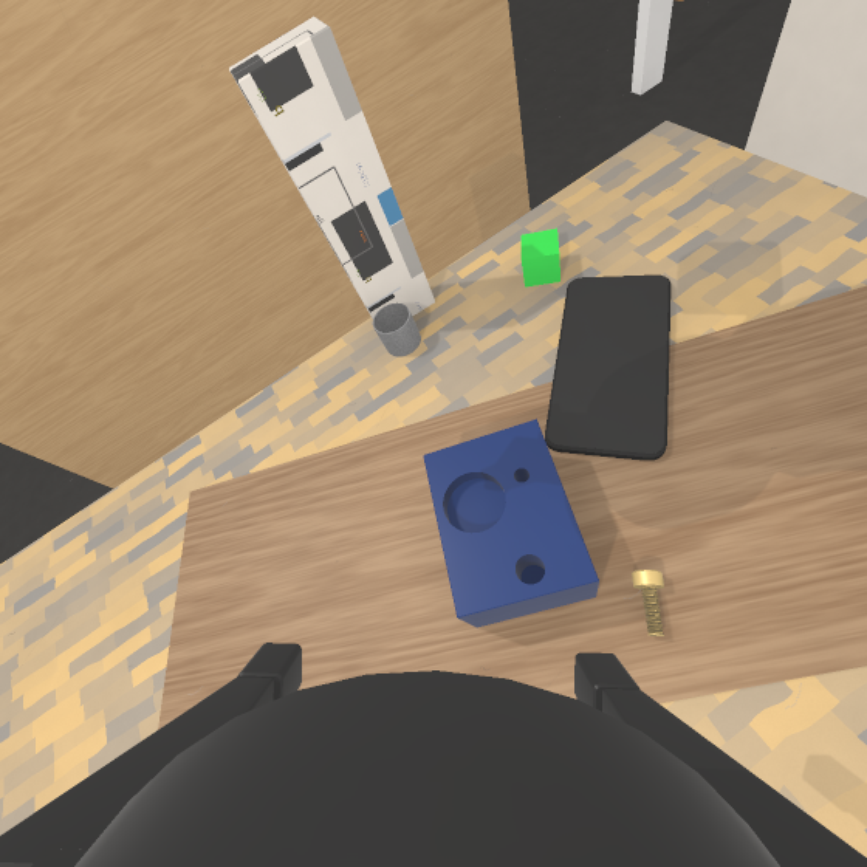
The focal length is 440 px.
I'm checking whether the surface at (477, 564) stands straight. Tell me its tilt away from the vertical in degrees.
90
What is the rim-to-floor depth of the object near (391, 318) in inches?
1.1
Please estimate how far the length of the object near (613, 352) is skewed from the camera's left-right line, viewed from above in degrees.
76
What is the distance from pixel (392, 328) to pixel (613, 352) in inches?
7.3
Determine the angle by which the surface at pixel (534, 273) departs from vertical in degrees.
0
